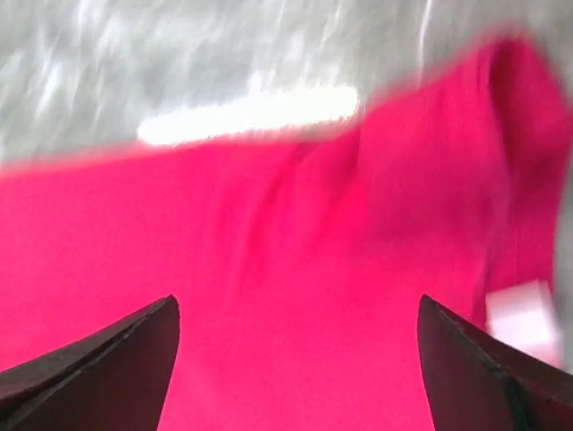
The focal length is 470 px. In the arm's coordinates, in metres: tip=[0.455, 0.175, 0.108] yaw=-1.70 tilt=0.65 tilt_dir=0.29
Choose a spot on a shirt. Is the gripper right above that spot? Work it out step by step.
Shirt: at (279, 267)
Going straight down, the gripper lands at: (355, 242)
Error right in the picture: about -0.038 m
Error up in the picture: about -0.015 m
Picture right, in the arm's axes = (cos(yaw), sin(yaw)) = (cos(-1.70), sin(-1.70)) = (-0.129, -0.992)
Picture up, in the arm's axes = (-sin(yaw), cos(yaw)) = (0.992, -0.129)
Move = error right * picture right + error up * picture up = -0.038 * (-0.129, -0.992) + (-0.015) * (0.992, -0.129) = (-0.010, 0.040) m
New position = tip + move = (0.455, 0.175) + (-0.010, 0.040) = (0.445, 0.215) m
Length of the move = sqrt((-0.010)^2 + 0.040^2) = 0.041 m
Lined up (within 0.02 m)? 0.041 >= 0.02, so no
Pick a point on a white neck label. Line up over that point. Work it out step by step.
White neck label: at (523, 313)
Going straight down, the gripper lands at: (355, 242)
Error right in the picture: about 0.078 m
Error up in the picture: about -0.024 m
Picture right, in the arm's axes = (cos(yaw), sin(yaw)) = (cos(-1.70), sin(-1.70)) = (-0.129, -0.992)
Picture up, in the arm's axes = (-sin(yaw), cos(yaw)) = (0.992, -0.129)
Move = error right * picture right + error up * picture up = 0.078 * (-0.129, -0.992) + (-0.024) * (0.992, -0.129) = (-0.034, -0.074) m
New position = tip + move = (0.455, 0.175) + (-0.034, -0.074) = (0.421, 0.101) m
Length of the move = sqrt((-0.034)^2 + (-0.074)^2) = 0.081 m
Lined up before moving (within 0.02 m)? 0.081 >= 0.02, so no
